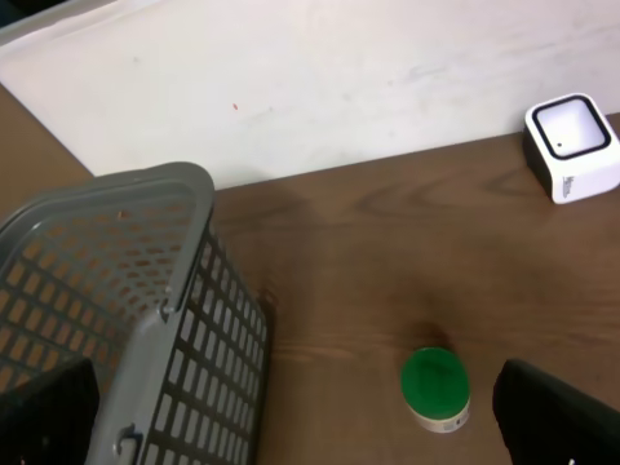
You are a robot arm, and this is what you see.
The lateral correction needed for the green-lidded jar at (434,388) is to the right.
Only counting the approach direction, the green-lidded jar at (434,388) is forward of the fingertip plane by 23.0 centimeters.
